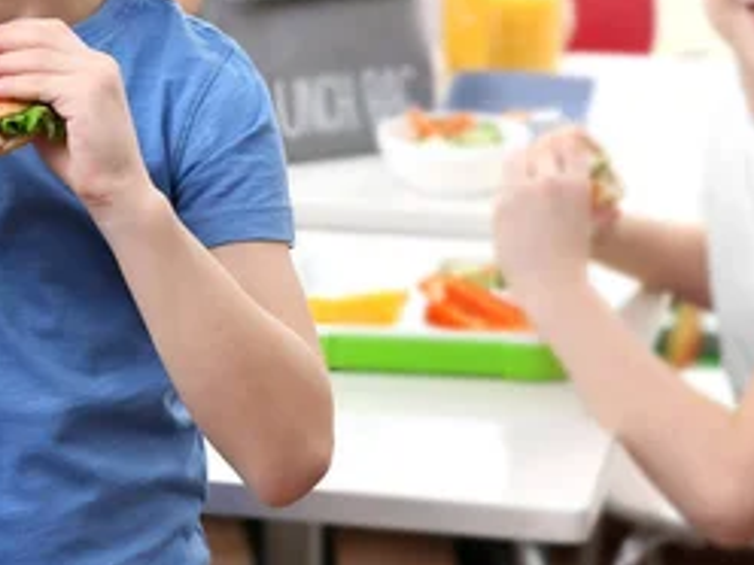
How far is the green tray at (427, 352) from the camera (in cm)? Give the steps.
Edges: (323, 349), (557, 359)
True size ≈ 18.3 cm
Size in the image = sqrt((557 - 323)^2 + (359 - 349)^2) = 234 px
Focal length ≈ 2310 px
Distance from the camera = focal length * true size / size in the image = 2310 * 18.3 / 234 = 180.7 cm
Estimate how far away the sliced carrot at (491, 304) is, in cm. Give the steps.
Edges: (442, 291), (529, 328)
True size ≈ 7.6 cm
Size in the image = sqrt((529 - 442)^2 + (328 - 291)^2) = 95 px
Distance from the camera = focal length * true size / size in the image = 2310 * 7.6 / 95 = 184.8 cm
